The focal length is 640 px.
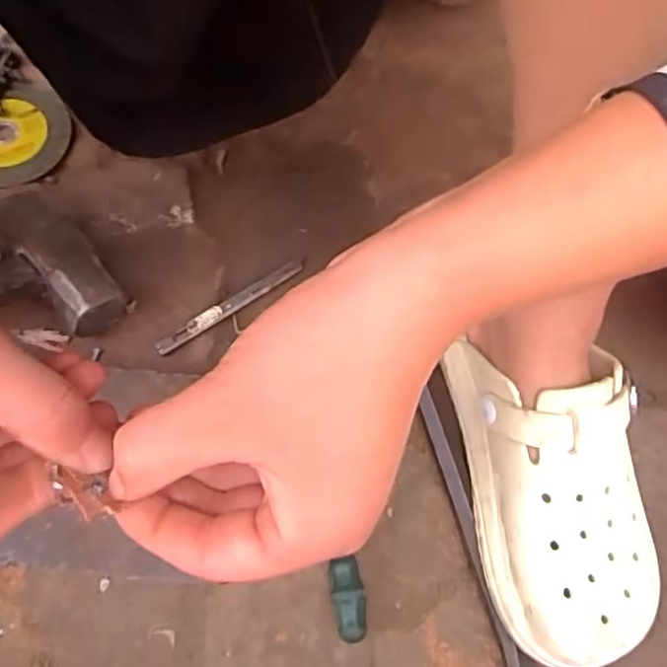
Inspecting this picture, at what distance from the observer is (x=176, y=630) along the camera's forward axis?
0.397 m

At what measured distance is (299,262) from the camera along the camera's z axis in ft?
1.614

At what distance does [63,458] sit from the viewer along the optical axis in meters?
0.196

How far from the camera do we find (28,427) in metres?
0.187

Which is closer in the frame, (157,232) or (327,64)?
(327,64)

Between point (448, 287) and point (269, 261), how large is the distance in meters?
0.330

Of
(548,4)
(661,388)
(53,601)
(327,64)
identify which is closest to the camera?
(548,4)

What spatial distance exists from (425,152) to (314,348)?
1.317ft

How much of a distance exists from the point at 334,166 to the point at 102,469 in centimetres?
38.0

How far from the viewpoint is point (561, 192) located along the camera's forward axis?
0.181 m

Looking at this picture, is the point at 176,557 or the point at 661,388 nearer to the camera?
the point at 176,557

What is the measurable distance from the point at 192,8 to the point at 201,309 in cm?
21.1

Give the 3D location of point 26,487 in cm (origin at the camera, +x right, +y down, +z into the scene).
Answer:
(-9.4, 4.7, 19.6)

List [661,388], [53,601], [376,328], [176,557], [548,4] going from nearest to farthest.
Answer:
[376,328] → [176,557] → [548,4] → [53,601] → [661,388]

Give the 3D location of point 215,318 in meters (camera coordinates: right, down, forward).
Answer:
(-0.087, -0.011, 0.473)

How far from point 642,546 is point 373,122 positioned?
0.378 metres

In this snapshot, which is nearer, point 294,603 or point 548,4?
point 548,4

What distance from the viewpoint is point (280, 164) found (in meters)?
0.533

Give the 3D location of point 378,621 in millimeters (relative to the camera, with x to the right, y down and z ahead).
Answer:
(29, 183, 407)

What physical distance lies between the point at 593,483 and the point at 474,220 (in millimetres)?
249

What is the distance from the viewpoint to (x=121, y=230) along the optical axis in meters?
0.502

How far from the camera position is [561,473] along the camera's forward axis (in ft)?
1.188

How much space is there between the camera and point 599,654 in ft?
1.134
